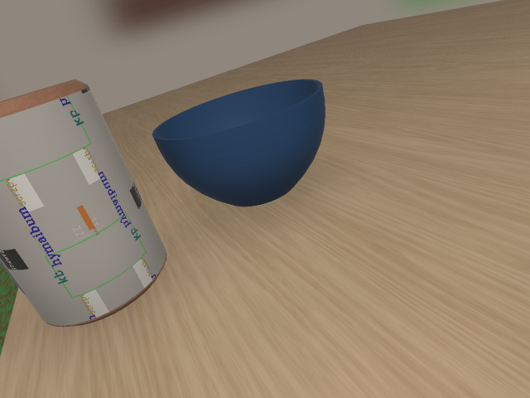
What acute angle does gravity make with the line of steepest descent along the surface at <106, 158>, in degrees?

0

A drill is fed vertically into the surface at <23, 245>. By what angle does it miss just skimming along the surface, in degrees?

0

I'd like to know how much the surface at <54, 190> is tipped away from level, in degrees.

90

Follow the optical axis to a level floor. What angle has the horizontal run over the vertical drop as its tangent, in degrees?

64

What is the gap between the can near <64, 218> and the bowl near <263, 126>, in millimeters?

27

